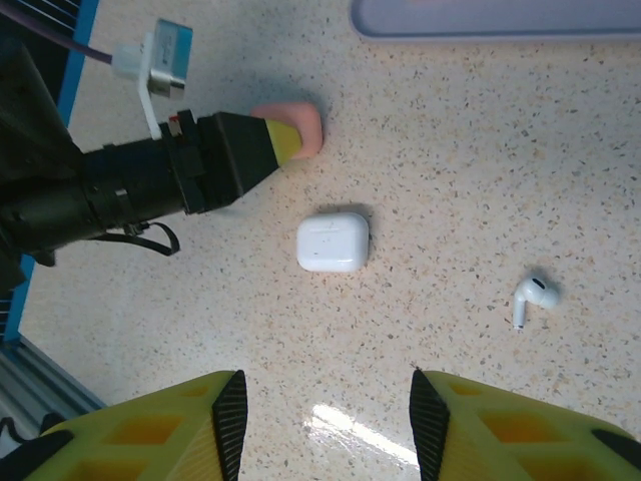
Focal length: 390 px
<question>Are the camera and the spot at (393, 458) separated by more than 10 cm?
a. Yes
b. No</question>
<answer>a</answer>
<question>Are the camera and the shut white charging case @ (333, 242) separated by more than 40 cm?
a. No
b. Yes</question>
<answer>a</answer>
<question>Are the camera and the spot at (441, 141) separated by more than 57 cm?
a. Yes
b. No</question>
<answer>b</answer>
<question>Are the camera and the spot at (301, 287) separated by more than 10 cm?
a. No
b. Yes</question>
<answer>b</answer>
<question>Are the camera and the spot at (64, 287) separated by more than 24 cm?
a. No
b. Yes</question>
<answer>b</answer>
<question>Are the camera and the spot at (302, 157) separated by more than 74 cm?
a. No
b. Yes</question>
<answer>a</answer>
